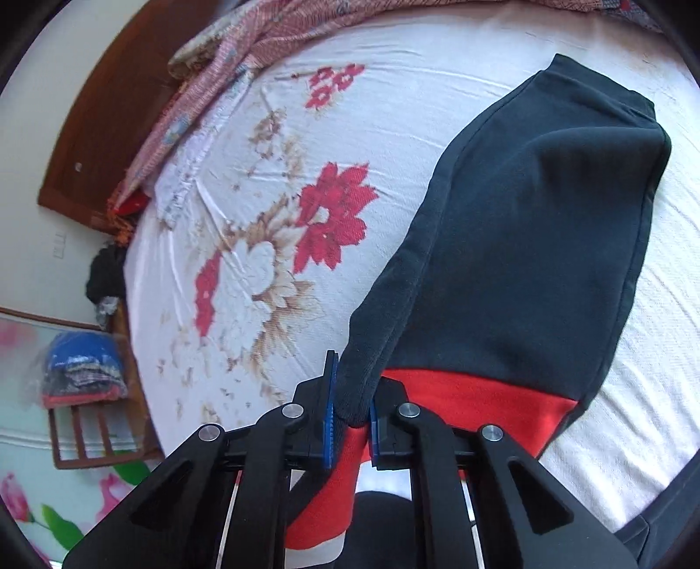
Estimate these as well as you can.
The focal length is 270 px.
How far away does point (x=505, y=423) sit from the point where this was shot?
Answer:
0.126 metres.
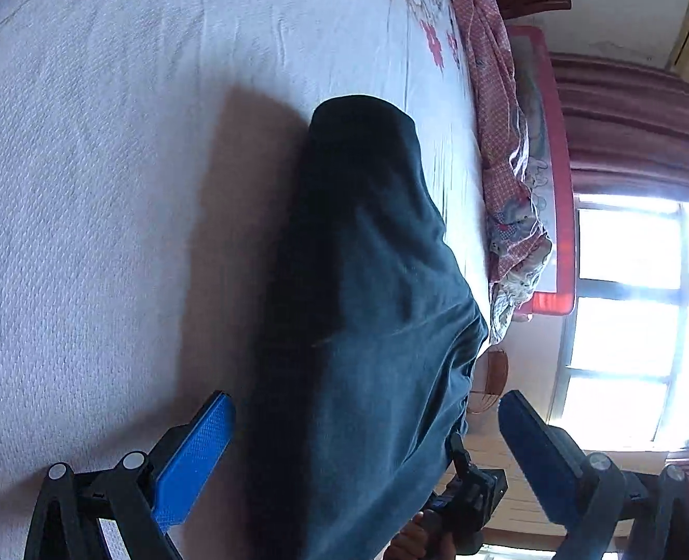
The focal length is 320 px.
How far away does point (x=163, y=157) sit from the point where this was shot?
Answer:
0.092 metres.
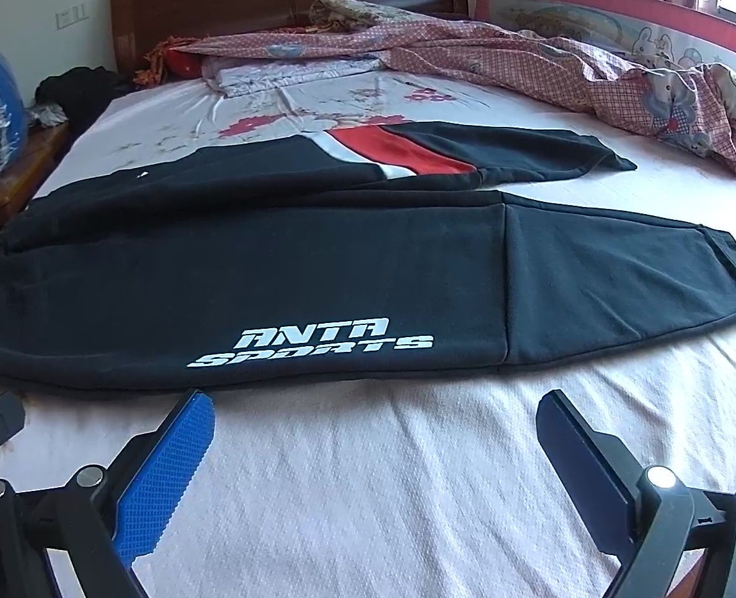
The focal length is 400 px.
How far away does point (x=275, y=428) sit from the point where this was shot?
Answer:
0.203 metres.
